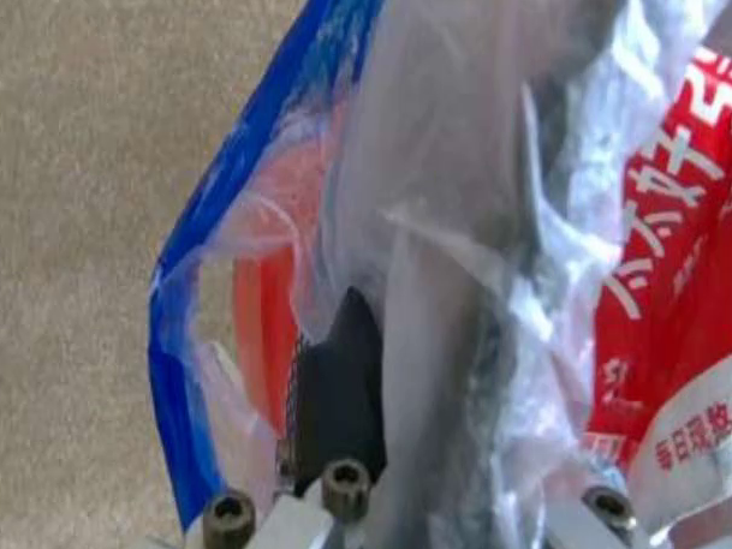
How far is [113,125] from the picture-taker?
0.46 m

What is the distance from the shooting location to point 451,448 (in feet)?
0.27

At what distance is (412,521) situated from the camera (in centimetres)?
8.5

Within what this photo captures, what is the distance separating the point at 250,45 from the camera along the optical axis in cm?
51.2

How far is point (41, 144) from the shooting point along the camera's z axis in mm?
430

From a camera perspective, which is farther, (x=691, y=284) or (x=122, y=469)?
(x=122, y=469)

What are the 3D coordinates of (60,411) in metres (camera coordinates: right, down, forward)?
(-0.233, 0.078, 0.424)

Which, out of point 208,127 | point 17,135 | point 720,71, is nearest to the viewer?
point 720,71

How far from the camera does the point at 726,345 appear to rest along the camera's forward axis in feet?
0.45

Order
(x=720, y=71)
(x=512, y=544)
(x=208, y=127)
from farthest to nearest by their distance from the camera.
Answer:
(x=208, y=127), (x=720, y=71), (x=512, y=544)

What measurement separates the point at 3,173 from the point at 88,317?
100 mm

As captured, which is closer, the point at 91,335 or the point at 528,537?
the point at 528,537

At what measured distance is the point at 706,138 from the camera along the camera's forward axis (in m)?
0.14

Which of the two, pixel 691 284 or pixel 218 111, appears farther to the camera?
pixel 218 111

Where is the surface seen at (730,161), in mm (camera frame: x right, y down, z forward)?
(78, -18, 134)

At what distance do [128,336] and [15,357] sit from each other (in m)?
0.08

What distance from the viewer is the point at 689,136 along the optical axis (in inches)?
5.35

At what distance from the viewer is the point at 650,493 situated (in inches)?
6.02

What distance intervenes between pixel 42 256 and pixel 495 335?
1.420 ft

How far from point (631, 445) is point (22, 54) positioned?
456mm

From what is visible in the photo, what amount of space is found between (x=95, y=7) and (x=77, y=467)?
0.888ft

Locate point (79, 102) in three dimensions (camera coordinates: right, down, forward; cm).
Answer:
(-22.3, -10.0, 44.5)

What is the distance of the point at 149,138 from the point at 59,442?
193 mm
